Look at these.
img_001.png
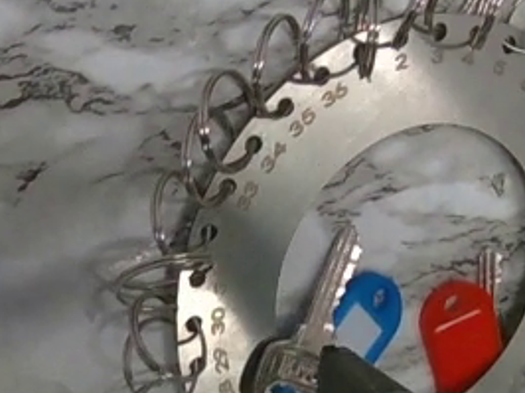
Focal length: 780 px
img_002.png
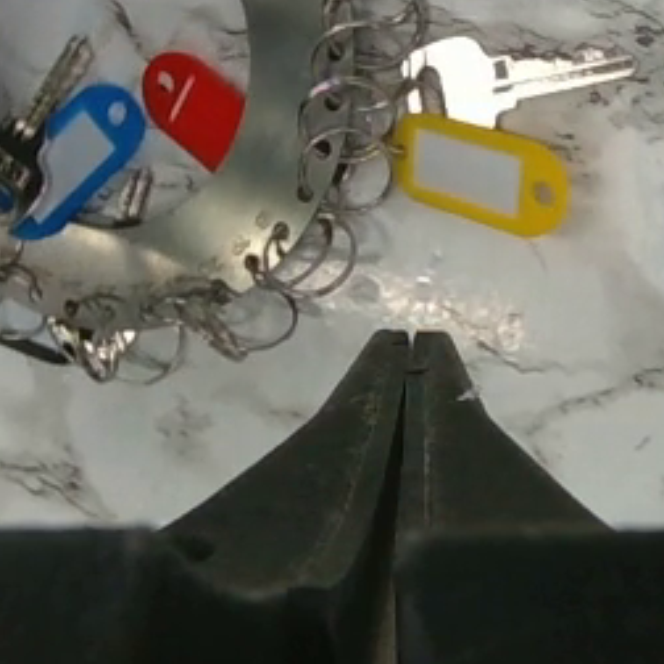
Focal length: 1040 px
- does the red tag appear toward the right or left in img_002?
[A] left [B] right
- A
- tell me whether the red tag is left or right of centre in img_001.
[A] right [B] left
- A
